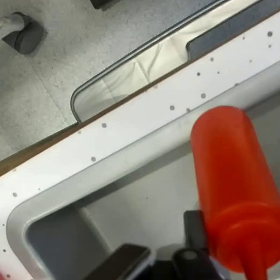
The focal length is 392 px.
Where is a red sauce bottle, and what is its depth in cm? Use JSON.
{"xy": [231, 166], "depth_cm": 16.8}
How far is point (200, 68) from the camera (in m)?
0.21
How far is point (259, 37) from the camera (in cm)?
20.3
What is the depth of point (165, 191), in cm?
31.8
